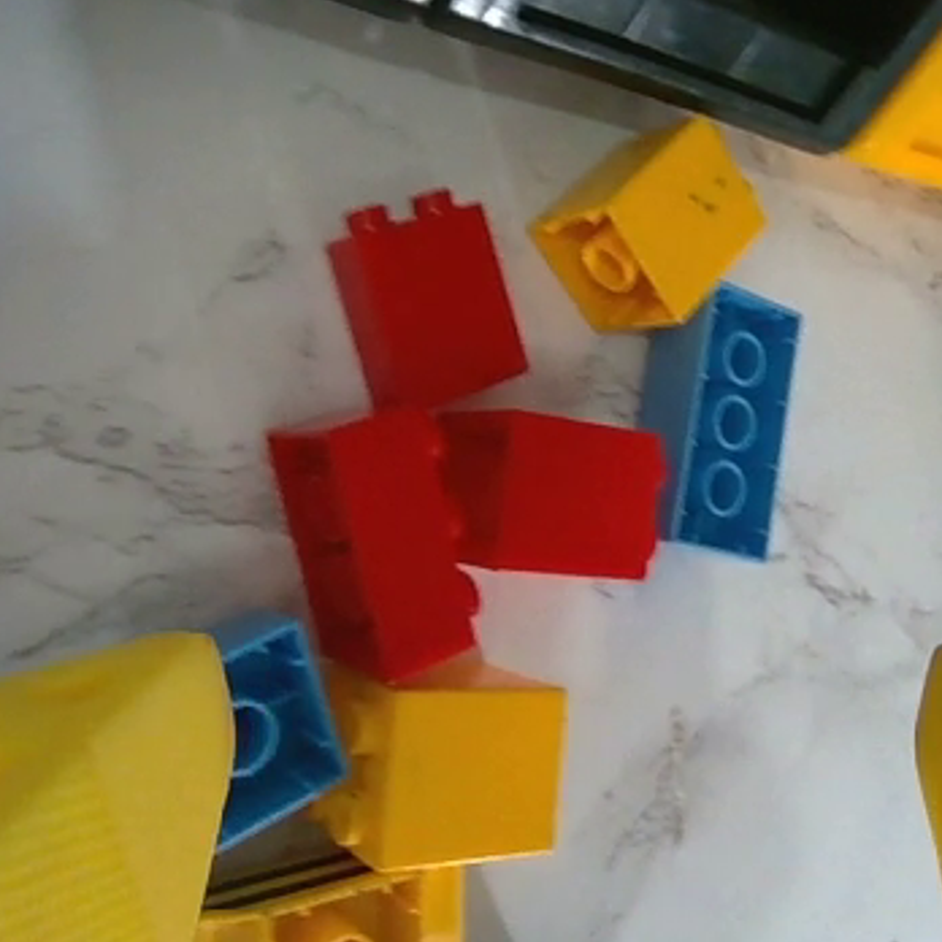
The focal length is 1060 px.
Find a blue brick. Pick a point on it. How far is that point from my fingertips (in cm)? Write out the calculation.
Where the fingertips would meet: at (575, 694), depth ≈ 9.5 cm
Blue brick: at (726, 418), depth ≈ 26.2 cm
Ahead = object depth − fingertip depth = 26.2 − 9.5 = 16.7 cm
Right of the fingertips ≈ 3.9 cm
Down from the fingertips ≈ -1.6 cm
Distance = √(ahead² + right² + down²) = √(16.7² + 3.9² + (-1.6)²) = 17.2 cm
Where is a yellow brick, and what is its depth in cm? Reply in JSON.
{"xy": [447, 761], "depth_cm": 19.5}
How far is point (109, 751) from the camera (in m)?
0.07
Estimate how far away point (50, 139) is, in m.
0.19
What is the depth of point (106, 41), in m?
0.20
